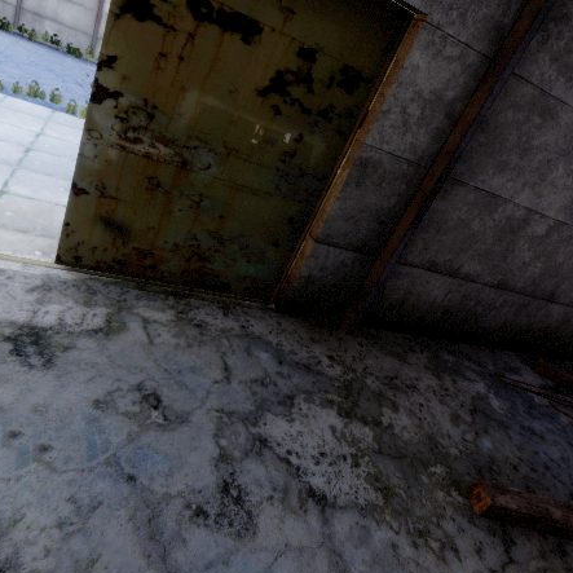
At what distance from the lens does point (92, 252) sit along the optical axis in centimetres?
466

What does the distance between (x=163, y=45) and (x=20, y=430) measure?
346 centimetres

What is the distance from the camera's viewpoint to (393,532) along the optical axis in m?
3.74

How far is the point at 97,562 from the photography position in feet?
8.55

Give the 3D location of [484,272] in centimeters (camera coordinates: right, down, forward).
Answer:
(306, -26, 664)

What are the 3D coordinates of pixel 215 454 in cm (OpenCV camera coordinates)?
(-60, 138, 356)

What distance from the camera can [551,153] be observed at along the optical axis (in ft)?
18.5

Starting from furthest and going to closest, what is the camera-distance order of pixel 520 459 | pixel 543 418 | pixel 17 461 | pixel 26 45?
pixel 26 45 → pixel 543 418 → pixel 520 459 → pixel 17 461

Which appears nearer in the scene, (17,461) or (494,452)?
(17,461)

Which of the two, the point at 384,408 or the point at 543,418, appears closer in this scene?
the point at 384,408

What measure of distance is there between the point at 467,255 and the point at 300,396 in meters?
3.46

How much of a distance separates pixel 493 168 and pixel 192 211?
3.95m

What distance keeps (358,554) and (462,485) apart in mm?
1689

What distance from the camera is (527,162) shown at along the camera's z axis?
18.4 ft

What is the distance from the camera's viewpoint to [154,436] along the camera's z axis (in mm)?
3446

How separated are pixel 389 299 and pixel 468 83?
10.0 ft

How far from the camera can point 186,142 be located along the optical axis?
4259mm

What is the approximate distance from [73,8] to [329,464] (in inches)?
779

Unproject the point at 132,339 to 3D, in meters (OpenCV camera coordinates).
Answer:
(-1.58, 0.52, 4.21)

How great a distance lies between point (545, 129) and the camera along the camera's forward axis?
538 cm

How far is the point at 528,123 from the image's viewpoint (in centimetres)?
524

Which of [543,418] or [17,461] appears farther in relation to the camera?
[543,418]

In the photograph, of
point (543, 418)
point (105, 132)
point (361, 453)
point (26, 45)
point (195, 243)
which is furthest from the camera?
point (26, 45)
